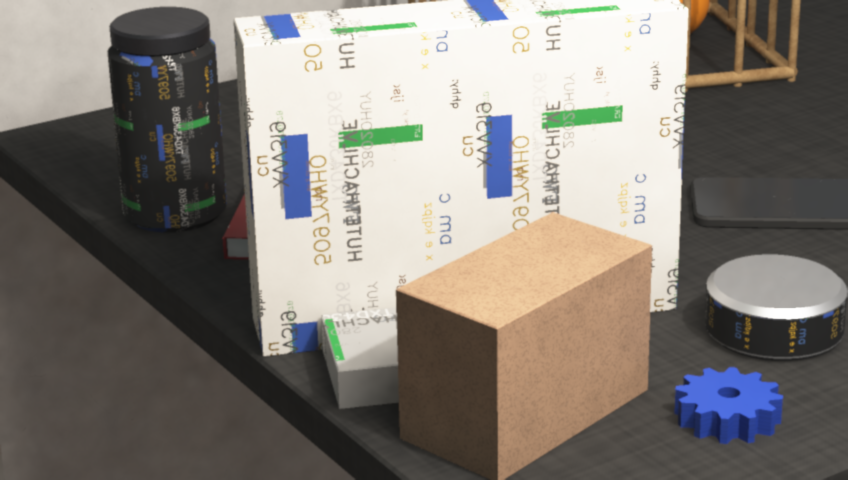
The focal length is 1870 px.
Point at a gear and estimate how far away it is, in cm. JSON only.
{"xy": [728, 405], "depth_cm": 104.8}
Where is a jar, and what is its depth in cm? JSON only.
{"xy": [167, 118], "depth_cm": 127.8}
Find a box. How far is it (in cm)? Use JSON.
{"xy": [523, 343], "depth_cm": 99.1}
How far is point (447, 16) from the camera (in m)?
1.104
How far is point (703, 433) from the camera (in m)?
1.047
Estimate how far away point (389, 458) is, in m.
1.035
